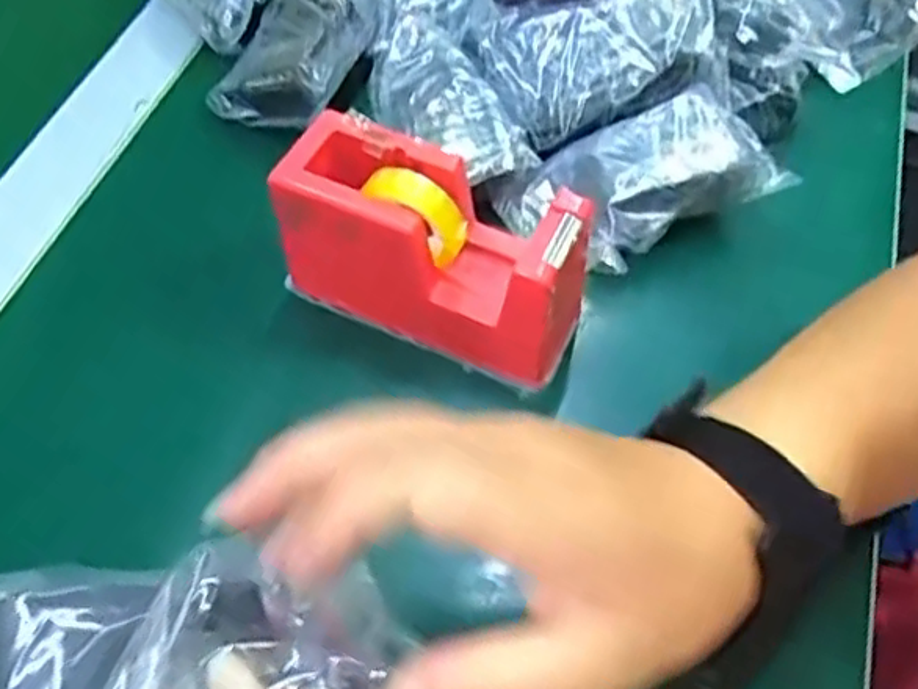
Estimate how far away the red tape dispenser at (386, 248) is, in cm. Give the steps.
Edge pixels: (267, 185), (581, 304)
Actual size ≈ 14.4 cm
Size in pixels = √((581 - 267)² + (304 - 185)²) = 336 px
Focal length ≈ 870 px
Distance = focal length · actual size / size in pixels = 870 · 14.4 / 336 = 37.3 cm
